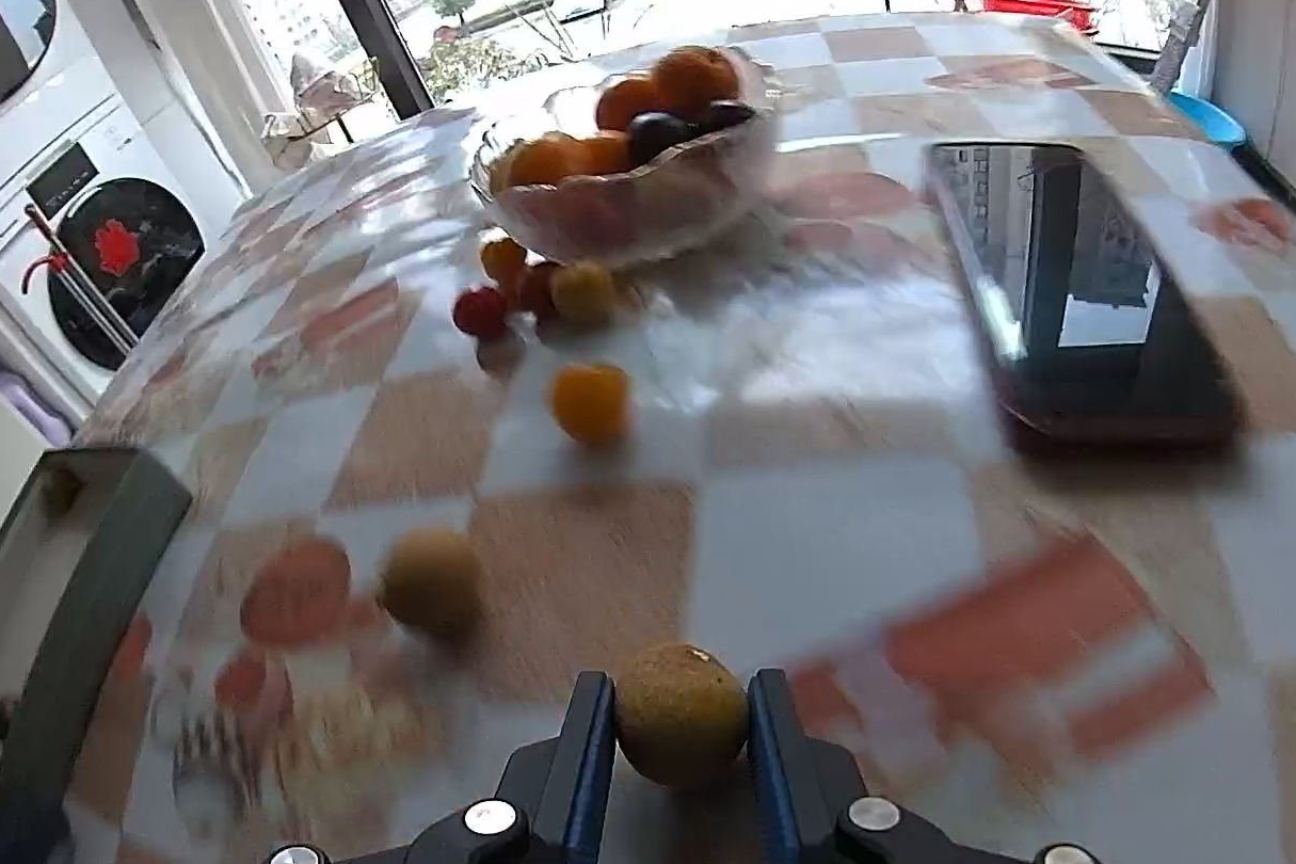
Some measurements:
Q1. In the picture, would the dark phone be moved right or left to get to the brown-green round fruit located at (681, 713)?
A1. left

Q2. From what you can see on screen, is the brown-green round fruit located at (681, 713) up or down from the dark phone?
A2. down

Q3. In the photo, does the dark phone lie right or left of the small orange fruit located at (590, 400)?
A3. right

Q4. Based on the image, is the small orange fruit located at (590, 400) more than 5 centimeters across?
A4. no

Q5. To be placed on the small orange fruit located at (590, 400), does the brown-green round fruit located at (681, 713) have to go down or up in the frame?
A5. up

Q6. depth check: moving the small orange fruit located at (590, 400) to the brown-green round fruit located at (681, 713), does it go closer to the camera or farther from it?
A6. closer

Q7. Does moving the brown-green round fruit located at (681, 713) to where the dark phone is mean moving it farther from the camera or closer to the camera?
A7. farther

